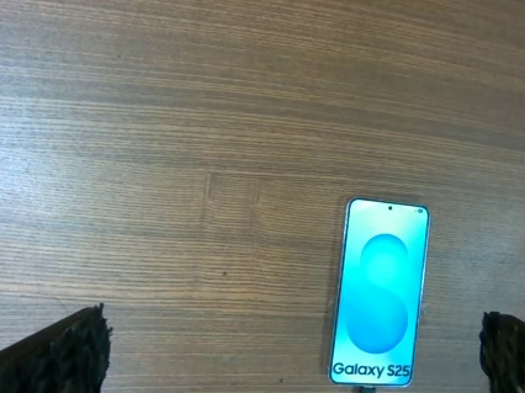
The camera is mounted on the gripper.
fingers to the phone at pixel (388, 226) forward along the gripper's axis (centimetres) ... 20.3
required lateral move for the phone ... right
